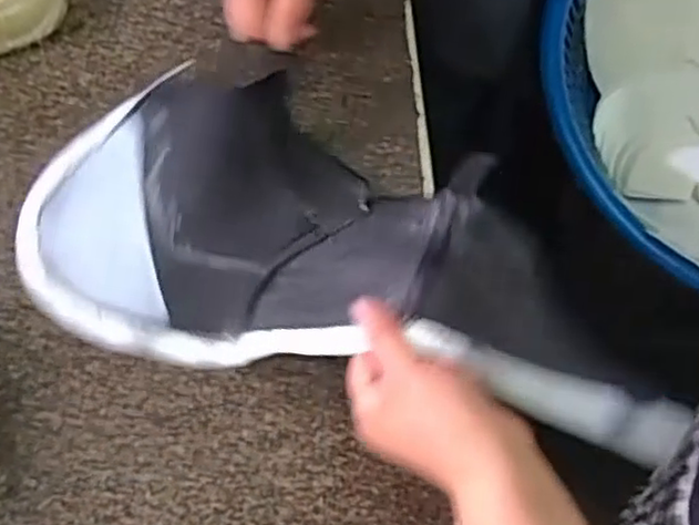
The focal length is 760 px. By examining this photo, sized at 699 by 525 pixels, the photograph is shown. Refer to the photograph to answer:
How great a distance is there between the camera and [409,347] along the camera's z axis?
423mm

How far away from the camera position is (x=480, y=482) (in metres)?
0.372

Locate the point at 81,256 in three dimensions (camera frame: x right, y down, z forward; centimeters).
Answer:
(-18.8, -0.4, 52.9)

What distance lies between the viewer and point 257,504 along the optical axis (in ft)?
1.571

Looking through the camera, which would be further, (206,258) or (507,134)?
(507,134)

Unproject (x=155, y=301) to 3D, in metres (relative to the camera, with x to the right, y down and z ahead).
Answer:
(-0.134, 0.027, 0.523)

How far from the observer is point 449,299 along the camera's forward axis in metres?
0.452

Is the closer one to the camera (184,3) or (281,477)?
(281,477)

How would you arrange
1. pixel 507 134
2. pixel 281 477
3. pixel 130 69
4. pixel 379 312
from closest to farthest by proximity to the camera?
1. pixel 379 312
2. pixel 281 477
3. pixel 130 69
4. pixel 507 134

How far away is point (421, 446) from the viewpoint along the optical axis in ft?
1.295

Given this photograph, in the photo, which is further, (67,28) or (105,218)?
(67,28)

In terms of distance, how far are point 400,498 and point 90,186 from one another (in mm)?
307

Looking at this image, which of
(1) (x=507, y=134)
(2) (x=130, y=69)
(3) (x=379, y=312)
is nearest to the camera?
(3) (x=379, y=312)

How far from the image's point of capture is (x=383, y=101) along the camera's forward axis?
0.577 meters

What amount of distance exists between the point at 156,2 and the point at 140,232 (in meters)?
0.204

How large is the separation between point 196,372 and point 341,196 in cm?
15.8

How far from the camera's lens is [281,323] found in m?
0.482

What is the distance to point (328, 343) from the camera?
45.6 centimetres

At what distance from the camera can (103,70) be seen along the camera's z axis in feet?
1.955

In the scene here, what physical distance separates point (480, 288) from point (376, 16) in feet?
0.840

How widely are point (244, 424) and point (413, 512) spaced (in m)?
0.122

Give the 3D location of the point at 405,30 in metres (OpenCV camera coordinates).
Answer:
(0.045, -0.183, 0.597)
